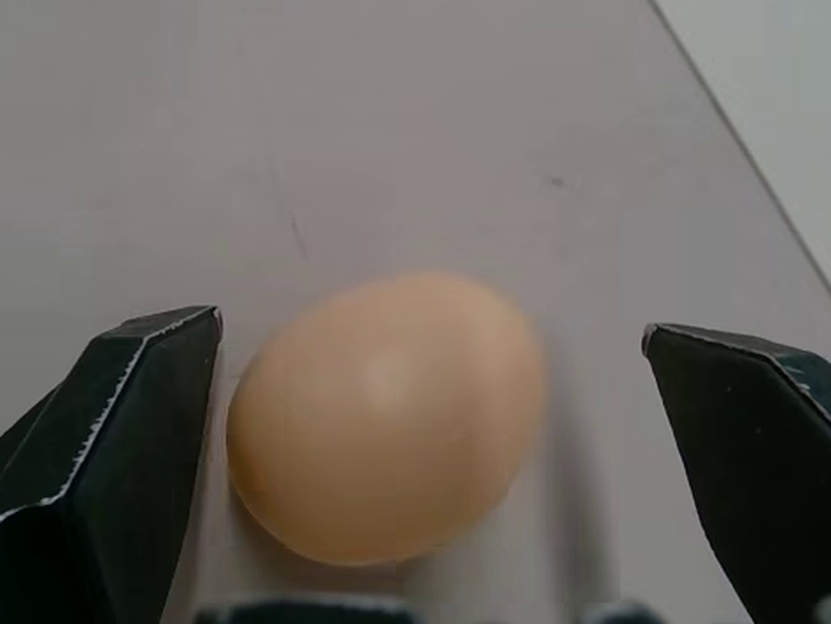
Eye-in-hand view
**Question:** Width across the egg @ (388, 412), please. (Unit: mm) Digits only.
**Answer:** 49

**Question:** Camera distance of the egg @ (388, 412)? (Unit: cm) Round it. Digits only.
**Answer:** 9

